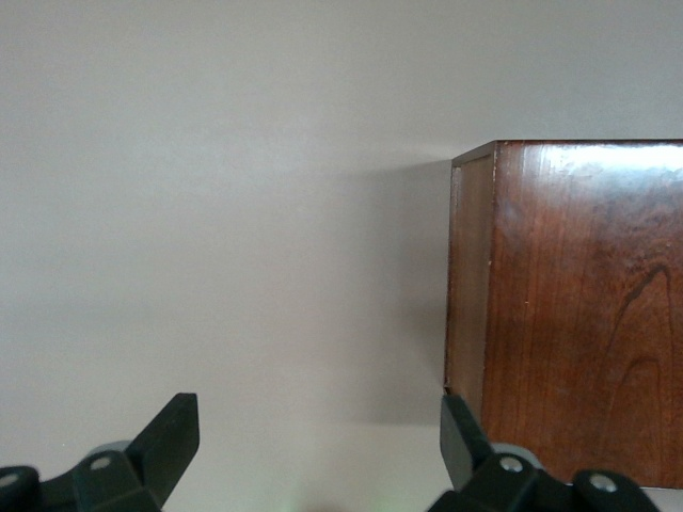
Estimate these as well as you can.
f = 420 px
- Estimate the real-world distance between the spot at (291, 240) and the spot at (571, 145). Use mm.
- About 381 millimeters.
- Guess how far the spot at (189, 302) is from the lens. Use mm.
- About 640 millimeters.
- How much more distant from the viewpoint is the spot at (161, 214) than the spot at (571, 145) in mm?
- About 250 millimeters.
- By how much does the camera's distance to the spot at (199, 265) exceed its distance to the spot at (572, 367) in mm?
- About 230 millimeters.
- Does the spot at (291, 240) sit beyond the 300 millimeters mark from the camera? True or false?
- True.
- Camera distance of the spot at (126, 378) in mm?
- About 667 millimeters.
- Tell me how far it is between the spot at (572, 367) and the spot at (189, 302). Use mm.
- About 523 millimeters.
